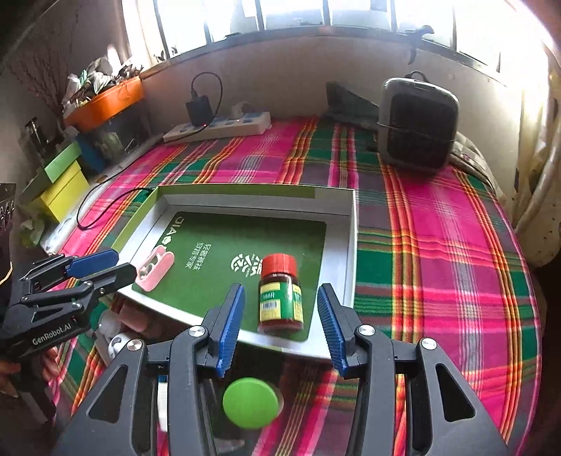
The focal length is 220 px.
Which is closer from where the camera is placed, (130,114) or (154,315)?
(154,315)

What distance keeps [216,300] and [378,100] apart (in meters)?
0.462

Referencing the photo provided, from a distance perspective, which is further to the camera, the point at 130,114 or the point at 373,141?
the point at 130,114

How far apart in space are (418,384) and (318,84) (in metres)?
0.491

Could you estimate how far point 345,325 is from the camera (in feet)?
0.263

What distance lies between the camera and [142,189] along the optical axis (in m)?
0.304

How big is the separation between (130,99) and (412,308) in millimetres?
722

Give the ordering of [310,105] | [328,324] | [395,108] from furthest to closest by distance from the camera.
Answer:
[310,105], [395,108], [328,324]

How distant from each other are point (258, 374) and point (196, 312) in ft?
0.246

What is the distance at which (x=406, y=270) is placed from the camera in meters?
0.170

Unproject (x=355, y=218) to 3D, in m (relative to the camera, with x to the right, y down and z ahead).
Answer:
(0.062, -0.014, 0.169)

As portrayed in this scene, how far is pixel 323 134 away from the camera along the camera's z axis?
364mm

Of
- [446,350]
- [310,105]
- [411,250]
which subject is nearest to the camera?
[446,350]

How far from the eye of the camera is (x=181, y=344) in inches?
2.69

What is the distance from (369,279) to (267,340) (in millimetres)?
99

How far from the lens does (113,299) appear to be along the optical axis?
0.601 feet

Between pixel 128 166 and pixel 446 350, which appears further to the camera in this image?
pixel 128 166

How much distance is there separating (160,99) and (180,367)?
67.4 cm

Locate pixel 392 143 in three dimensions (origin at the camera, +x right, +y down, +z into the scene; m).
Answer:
(0.156, -0.127, 0.248)

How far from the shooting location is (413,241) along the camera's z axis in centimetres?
18.8

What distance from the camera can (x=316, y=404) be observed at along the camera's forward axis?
0.113 metres

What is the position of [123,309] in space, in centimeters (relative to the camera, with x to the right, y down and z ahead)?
(-14.6, 6.9, 15.5)

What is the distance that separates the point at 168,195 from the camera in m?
0.257
